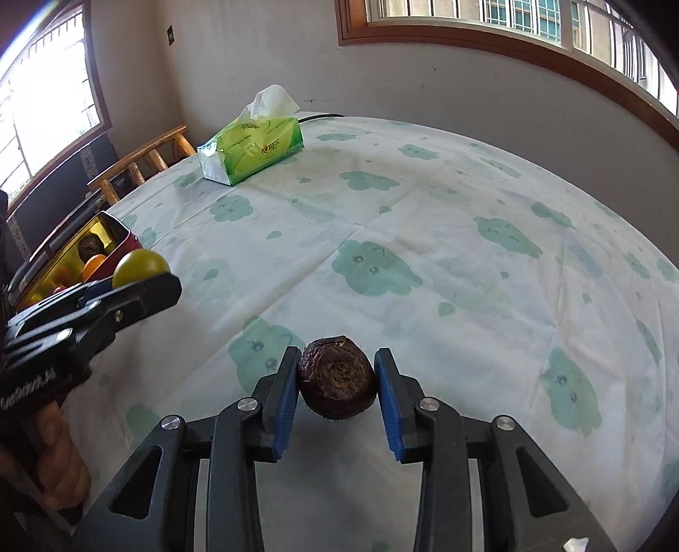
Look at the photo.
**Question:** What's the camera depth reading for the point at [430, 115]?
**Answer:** approximately 66 centimetres

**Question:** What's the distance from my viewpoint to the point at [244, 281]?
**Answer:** approximately 18 centimetres

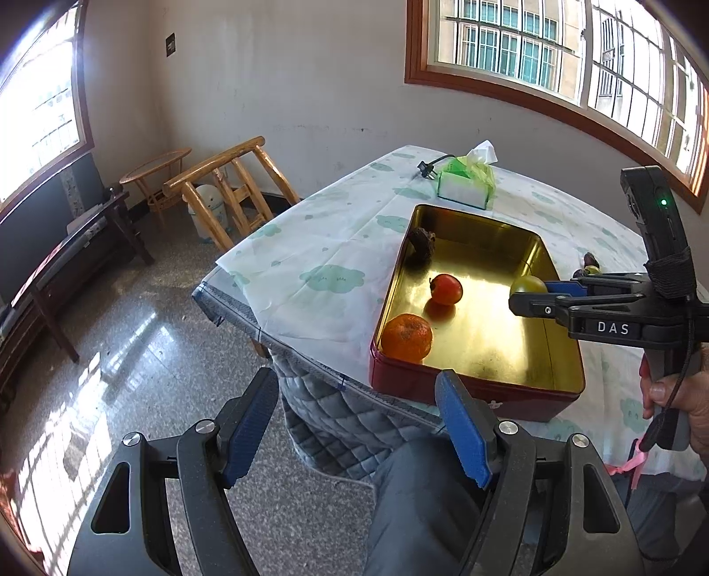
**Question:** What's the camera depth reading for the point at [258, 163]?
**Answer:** approximately 148 centimetres

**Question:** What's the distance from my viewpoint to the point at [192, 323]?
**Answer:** approximately 105 centimetres

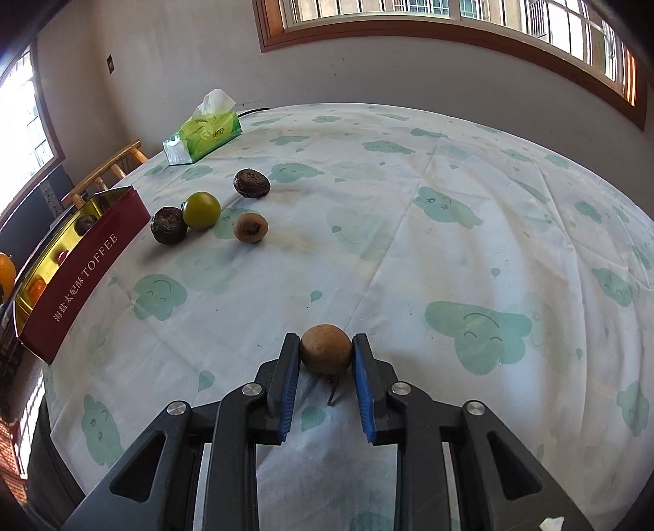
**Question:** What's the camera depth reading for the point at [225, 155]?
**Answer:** approximately 35 centimetres

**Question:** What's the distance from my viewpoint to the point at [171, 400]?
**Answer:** approximately 11 centimetres

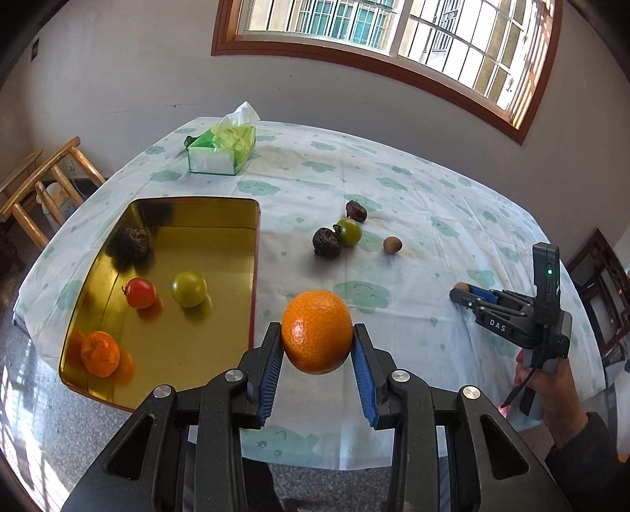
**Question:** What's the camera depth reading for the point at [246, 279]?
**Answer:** approximately 26 centimetres

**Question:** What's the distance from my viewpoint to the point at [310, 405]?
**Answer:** approximately 18 centimetres

